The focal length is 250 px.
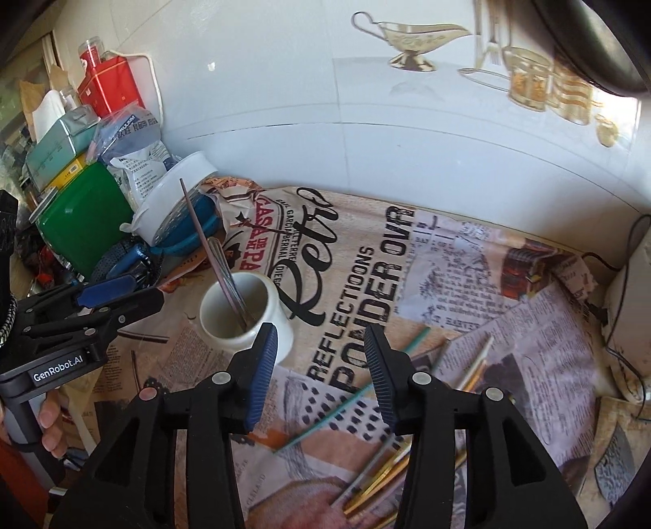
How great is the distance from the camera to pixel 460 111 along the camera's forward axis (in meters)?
0.222

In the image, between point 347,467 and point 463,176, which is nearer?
point 347,467

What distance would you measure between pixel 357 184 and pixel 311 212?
10.2 centimetres

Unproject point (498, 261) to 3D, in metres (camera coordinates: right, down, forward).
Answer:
(0.284, -0.012, 0.323)

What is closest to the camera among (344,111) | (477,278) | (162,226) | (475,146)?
(475,146)

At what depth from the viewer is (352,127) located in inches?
11.89

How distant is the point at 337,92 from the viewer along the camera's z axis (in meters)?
0.267

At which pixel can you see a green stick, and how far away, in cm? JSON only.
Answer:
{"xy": [339, 408], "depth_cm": 24.6}

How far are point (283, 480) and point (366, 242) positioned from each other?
351 mm

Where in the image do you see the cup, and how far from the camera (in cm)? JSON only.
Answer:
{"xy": [280, 313], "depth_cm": 25.8}

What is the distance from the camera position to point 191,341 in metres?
0.327

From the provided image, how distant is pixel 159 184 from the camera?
30.2 cm

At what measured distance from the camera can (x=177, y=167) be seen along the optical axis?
31.5cm

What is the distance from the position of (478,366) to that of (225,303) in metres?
0.306

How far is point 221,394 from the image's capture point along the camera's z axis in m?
0.067

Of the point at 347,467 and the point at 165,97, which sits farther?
the point at 165,97

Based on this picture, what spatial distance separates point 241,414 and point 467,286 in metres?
0.342

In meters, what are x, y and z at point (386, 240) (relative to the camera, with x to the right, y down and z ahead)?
(0.107, -0.044, 0.386)

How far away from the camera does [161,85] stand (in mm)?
312
